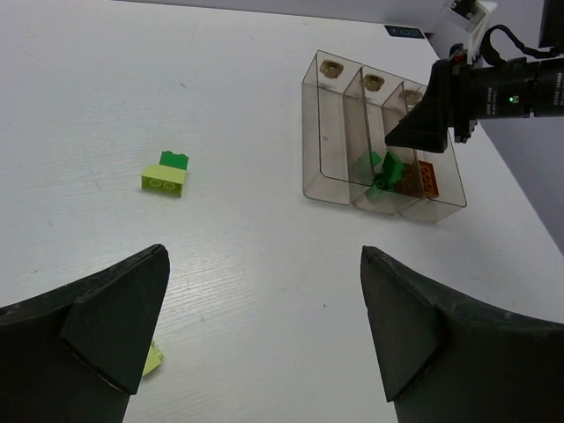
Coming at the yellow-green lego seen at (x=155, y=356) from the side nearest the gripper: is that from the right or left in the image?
right

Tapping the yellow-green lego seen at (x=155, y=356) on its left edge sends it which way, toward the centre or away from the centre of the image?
toward the centre

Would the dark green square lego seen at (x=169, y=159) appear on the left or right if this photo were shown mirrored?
right

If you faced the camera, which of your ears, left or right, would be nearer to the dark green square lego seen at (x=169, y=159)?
right

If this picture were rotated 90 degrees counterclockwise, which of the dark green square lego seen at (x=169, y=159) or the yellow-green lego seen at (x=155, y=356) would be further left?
the dark green square lego

